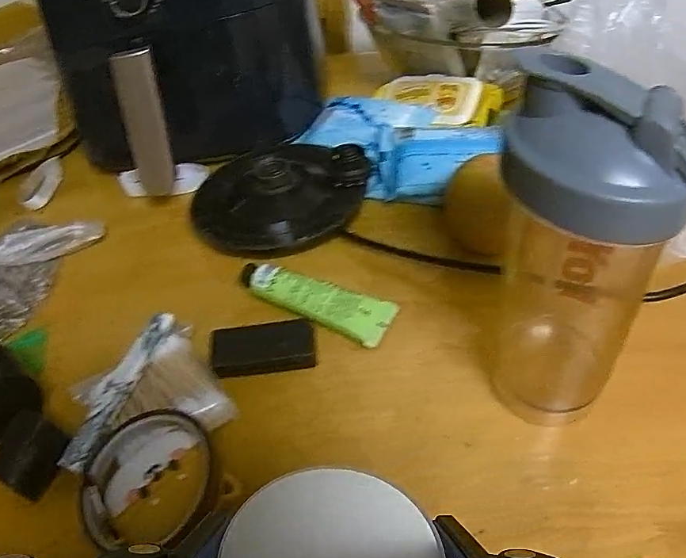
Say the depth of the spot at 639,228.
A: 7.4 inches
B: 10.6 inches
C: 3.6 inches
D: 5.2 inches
D
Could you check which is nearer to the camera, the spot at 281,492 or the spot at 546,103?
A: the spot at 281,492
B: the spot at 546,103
A
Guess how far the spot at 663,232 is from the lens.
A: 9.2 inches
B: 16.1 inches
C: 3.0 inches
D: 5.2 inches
D
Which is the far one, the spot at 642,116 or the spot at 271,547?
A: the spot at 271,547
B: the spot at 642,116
B
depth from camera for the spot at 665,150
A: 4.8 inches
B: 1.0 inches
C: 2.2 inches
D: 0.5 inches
A
